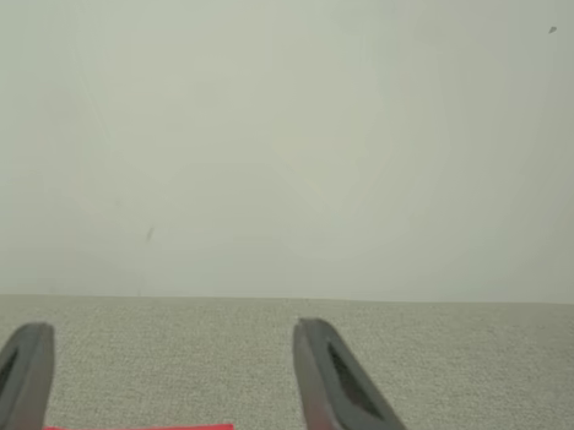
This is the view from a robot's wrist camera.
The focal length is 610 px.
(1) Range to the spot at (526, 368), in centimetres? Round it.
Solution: I'd estimate 39cm.
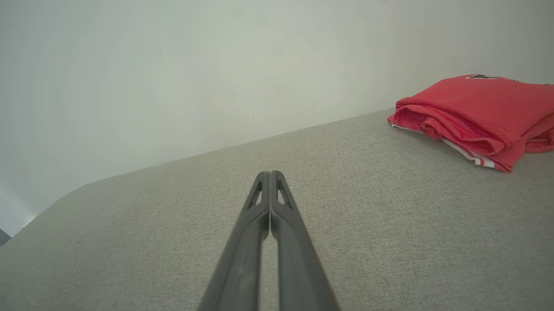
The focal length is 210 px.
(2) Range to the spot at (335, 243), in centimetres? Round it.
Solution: I'd estimate 20cm.
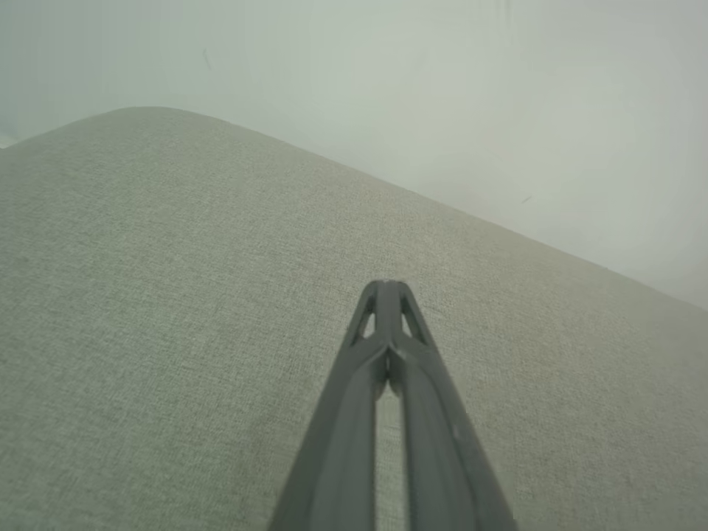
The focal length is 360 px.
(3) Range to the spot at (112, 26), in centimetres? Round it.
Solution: I'd estimate 58cm.
